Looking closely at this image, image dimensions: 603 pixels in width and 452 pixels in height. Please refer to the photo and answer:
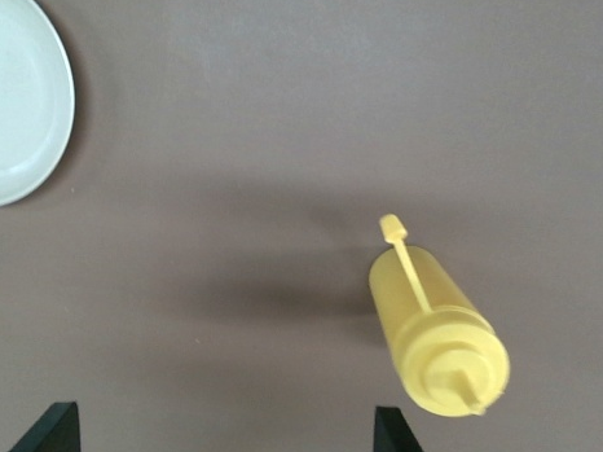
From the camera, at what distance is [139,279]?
455 millimetres

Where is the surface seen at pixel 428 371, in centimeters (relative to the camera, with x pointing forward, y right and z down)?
(28.8, 7.2, 8.2)

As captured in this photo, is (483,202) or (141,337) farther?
(141,337)

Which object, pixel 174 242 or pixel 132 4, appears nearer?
pixel 132 4

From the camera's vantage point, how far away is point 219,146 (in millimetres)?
425

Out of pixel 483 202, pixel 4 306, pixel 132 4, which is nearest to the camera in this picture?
pixel 132 4

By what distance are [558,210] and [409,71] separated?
0.172m

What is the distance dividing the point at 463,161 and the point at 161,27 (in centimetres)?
27.2

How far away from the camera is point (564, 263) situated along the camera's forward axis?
1.465 feet

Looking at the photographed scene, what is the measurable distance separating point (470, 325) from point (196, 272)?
0.825 feet

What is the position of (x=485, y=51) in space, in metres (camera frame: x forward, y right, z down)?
(0.405, 0.144, -0.137)

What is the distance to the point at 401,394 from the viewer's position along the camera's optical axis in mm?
480

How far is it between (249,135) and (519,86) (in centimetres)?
22.0

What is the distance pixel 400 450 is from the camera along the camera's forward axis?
122 millimetres

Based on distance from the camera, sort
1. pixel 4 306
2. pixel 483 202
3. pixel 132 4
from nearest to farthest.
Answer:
pixel 132 4, pixel 483 202, pixel 4 306

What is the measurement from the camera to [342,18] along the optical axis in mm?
400

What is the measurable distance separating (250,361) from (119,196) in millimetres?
197

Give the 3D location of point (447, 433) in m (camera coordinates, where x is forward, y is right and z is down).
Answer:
(0.490, 0.140, 0.200)

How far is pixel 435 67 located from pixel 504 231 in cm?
15.0

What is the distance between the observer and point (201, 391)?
1.586 feet

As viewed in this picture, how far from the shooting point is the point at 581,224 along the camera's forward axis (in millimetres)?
438

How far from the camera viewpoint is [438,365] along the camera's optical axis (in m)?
0.287

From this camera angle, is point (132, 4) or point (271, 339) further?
point (271, 339)
